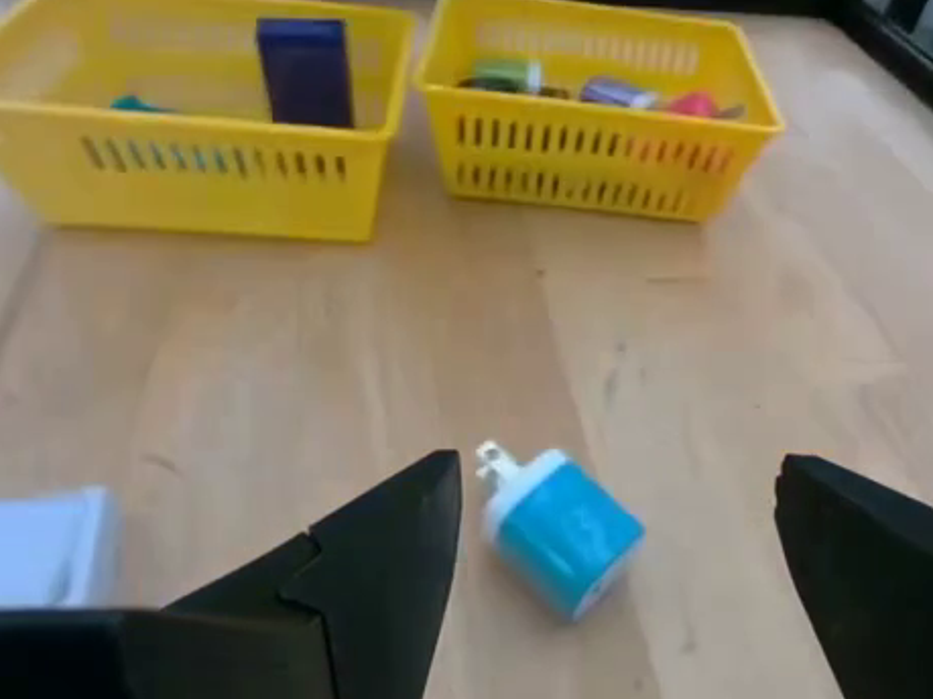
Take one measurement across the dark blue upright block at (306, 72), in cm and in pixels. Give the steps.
True size ≈ 3.4 cm
Opposite edges: (262, 75), (350, 70)
Size in the image = sqrt((350 - 262)^2 + (75 - 70)^2) = 88 px
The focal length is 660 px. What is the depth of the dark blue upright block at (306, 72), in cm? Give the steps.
Depth = focal length * true size / size in the image = 660 * 3.4 / 88 = 25.5 cm
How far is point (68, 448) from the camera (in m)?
0.193
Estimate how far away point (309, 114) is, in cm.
27.2
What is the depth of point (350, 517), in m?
0.079
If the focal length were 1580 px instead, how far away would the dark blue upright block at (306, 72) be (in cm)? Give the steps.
Depth = focal length * true size / size in the image = 1580 * 3.4 / 88 = 61.0 cm
